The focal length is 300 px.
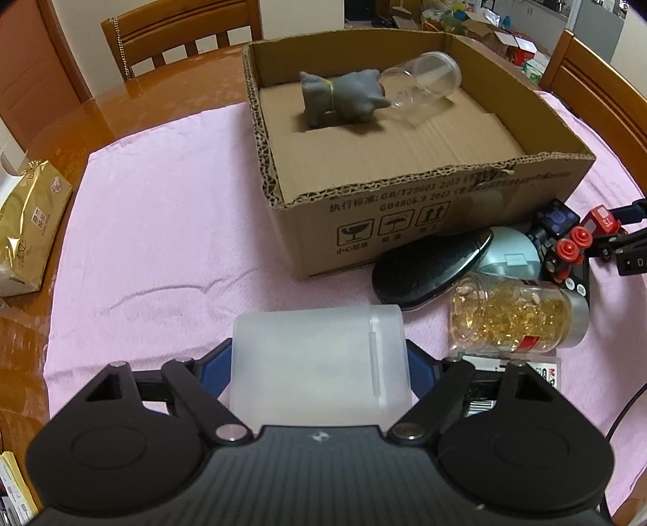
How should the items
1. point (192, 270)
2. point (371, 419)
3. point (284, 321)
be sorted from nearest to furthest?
1. point (371, 419)
2. point (284, 321)
3. point (192, 270)

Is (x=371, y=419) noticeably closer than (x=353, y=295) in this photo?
Yes

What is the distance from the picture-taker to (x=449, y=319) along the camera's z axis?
0.177 m

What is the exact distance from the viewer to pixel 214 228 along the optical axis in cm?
21.5

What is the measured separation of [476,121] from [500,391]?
11.09 inches

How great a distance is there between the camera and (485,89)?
0.250 meters

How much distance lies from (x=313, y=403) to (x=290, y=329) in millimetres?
34

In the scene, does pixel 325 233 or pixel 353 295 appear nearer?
pixel 325 233

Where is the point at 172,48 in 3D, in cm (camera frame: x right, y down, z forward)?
(-36.2, -54.7, 51.9)

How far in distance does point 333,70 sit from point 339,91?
112 mm

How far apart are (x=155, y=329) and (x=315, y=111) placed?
0.683 feet

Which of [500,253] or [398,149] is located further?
[398,149]

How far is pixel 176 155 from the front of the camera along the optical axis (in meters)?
0.259

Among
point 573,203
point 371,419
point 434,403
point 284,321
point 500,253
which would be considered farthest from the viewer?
point 573,203

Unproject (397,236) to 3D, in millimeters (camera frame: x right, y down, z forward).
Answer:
(46, -21, 174)

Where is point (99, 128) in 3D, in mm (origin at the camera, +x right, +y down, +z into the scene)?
(-322, -209, 315)

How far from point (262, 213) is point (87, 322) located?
0.542 ft

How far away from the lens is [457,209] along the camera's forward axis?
165 millimetres

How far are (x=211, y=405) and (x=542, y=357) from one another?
19.5 cm

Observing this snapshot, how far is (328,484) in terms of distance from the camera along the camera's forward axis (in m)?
0.045

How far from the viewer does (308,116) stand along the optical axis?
0.767ft

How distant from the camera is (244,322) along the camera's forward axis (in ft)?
0.447

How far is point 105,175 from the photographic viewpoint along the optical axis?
0.258 m
